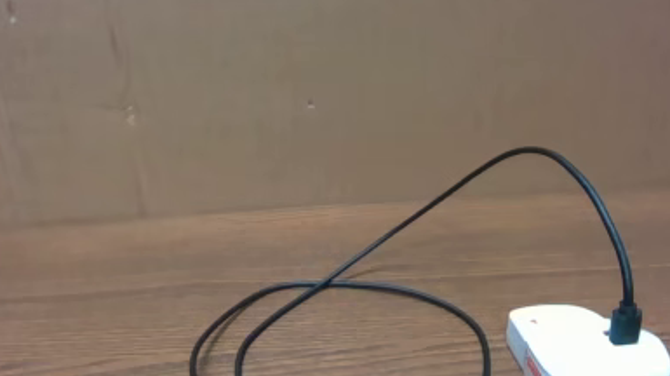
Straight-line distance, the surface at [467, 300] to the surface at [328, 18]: 31 cm.
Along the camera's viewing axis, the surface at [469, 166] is 64 cm out.
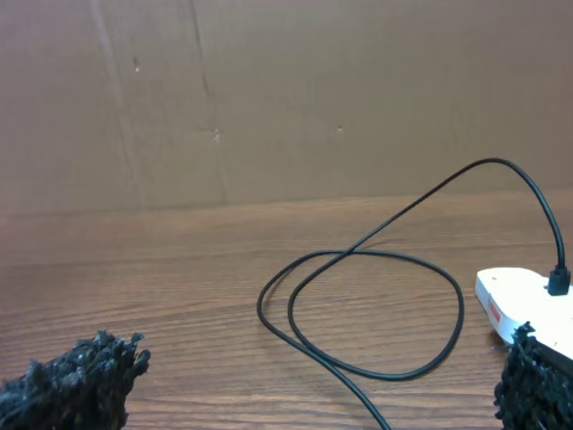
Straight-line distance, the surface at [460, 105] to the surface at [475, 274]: 28 cm.
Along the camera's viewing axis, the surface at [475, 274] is 41 cm out.
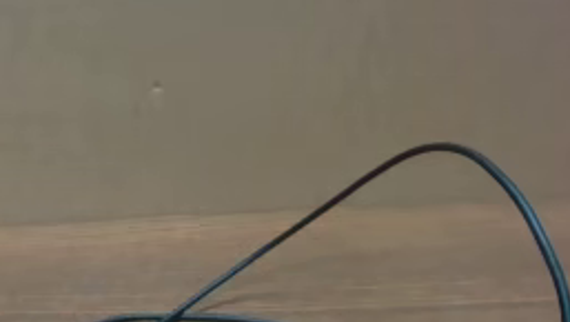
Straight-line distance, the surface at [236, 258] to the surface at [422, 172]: 20 cm.
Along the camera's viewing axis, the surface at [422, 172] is 66 cm out.
